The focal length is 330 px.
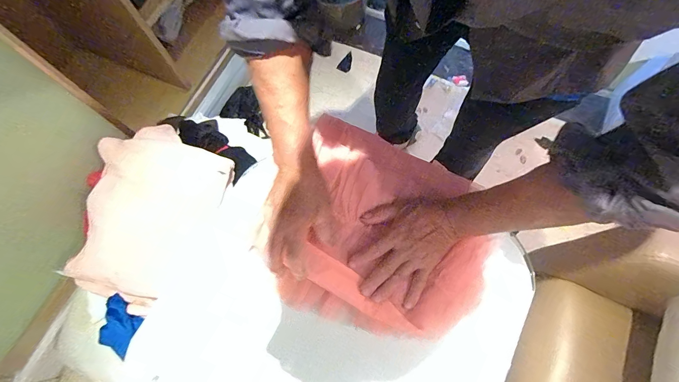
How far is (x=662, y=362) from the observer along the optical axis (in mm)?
485

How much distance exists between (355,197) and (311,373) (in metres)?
0.28

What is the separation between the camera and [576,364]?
60.3 centimetres

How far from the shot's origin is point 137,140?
76.4 cm

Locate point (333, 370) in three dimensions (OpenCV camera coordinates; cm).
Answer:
(-0.9, 27.1, 50.0)

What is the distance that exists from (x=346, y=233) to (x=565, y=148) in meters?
0.30

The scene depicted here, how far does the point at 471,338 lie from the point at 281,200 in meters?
0.40

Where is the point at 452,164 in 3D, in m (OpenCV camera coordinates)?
(0.231, -0.054, 0.672)

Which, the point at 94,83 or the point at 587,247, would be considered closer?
the point at 587,247

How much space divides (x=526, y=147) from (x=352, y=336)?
3.087 feet

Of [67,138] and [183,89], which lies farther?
[183,89]

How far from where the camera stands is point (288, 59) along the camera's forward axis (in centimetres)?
37.6

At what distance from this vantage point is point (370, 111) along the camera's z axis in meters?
1.19

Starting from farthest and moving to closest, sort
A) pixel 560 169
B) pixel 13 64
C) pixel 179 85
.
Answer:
pixel 179 85
pixel 13 64
pixel 560 169

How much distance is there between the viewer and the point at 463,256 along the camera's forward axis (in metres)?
0.47

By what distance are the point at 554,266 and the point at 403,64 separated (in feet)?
1.67

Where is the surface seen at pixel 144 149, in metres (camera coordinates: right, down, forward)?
(-0.449, -0.096, 0.761)

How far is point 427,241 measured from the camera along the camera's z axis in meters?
0.46

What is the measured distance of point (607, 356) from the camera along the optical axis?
58.3cm

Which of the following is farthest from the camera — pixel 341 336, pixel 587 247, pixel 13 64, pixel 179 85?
pixel 179 85

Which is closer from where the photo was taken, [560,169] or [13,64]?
[560,169]

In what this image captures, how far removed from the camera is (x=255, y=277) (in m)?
0.77

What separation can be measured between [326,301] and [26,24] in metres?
0.79
